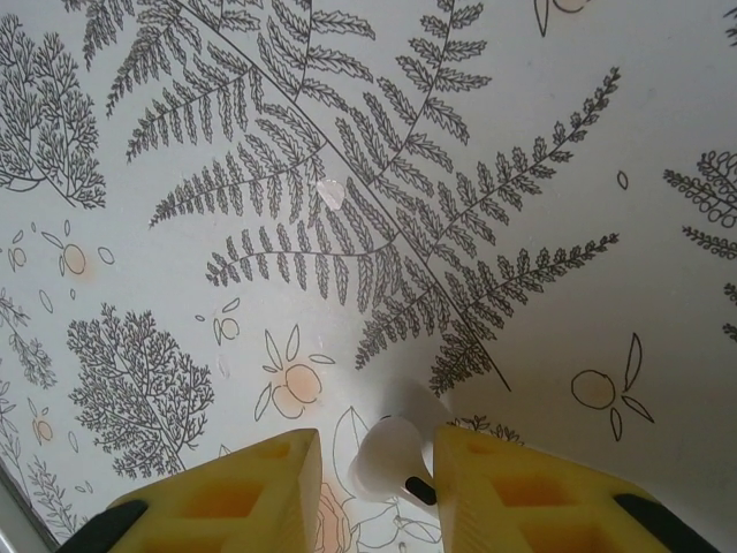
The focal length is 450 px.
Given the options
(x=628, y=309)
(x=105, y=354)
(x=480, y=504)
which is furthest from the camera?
(x=105, y=354)

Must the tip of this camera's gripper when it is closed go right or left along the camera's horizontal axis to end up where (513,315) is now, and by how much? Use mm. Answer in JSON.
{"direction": "right", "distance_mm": 28}

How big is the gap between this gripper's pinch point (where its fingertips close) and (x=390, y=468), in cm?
0.5

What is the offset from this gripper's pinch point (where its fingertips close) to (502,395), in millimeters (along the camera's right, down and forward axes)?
(27, -10, 3)

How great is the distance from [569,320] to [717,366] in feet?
0.09

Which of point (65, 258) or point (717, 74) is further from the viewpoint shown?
point (65, 258)

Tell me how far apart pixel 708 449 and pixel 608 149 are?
6.0 cm

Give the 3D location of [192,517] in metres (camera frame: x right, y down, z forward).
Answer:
(-0.024, 0.033, 0.061)

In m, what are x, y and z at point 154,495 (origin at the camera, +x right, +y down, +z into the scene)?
(-0.032, 0.032, 0.065)

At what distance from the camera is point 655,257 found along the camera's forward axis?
0.08m

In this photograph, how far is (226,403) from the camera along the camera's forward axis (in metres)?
0.13

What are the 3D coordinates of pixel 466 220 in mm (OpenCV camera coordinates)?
(19, -11, 91)

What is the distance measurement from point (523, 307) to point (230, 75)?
0.270ft

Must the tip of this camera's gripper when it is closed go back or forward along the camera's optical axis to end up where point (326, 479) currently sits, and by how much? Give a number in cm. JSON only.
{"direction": "forward", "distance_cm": 2.6}

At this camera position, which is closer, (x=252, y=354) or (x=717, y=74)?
(x=717, y=74)

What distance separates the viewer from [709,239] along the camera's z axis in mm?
76

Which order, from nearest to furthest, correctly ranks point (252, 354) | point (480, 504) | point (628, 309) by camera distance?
point (480, 504) < point (628, 309) < point (252, 354)

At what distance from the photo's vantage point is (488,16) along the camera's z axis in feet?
0.27

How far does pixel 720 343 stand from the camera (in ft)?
0.26

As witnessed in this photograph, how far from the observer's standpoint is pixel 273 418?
12.1 cm

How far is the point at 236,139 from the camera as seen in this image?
10.5 cm

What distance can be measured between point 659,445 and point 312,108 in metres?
0.10

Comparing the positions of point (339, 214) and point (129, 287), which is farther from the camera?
point (129, 287)

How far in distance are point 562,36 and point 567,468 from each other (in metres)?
0.07

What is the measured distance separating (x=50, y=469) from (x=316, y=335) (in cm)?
13.3

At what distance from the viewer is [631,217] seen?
0.08 m

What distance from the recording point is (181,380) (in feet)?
0.43
